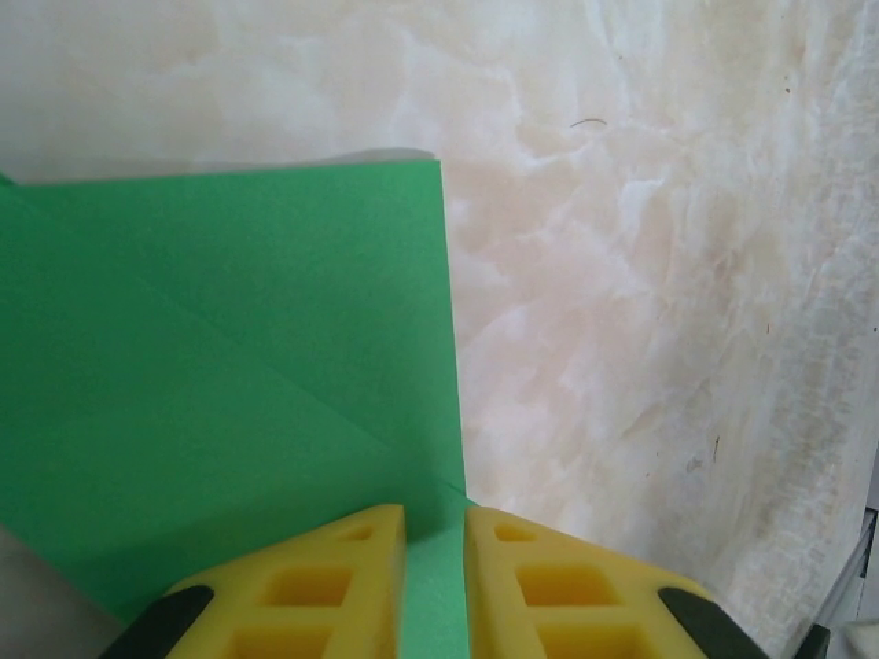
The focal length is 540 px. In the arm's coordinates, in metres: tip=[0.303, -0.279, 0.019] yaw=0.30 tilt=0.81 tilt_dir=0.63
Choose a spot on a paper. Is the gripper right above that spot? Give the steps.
Paper: pixel (179, 440)
Where the gripper would land: (421, 523)
Gap right in the picture: about -0.039 m
Gap up in the picture: about 0.028 m
Picture right, in the arm's axes = (cos(yaw), sin(yaw)) = (cos(0.30), sin(0.30)) = (0.955, 0.296)
Picture up, in the arm's axes = (-sin(yaw), cos(yaw)) = (-0.296, 0.955)
Move = gap right * picture right + gap up * picture up = -0.039 * (0.955, 0.296) + 0.028 * (-0.296, 0.955) = (-0.046, 0.015) m
New position = tip + move = (0.303, -0.279) + (-0.046, 0.015) = (0.257, -0.264) m
Length of the move = sqrt((-0.046)^2 + 0.015^2) = 0.048 m
Lined up (within 0.02 m)? 0.048 >= 0.02, so no
